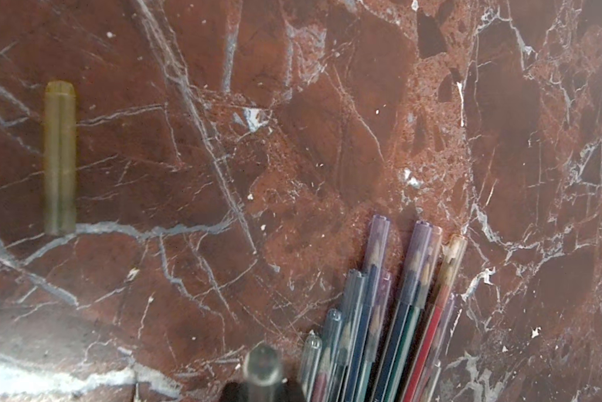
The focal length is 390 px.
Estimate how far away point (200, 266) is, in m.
0.17
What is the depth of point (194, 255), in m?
0.17
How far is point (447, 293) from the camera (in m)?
0.25
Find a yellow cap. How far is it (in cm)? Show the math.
Position in the image: (59, 156)
Opposite edges: (59, 80), (59, 235)
Size in pixels = 235 - 80 = 155 px
True size: about 5.0 cm
Depth = focal length * true size / size in pixels = 390 * 5.0 / 155 = 12.6 cm
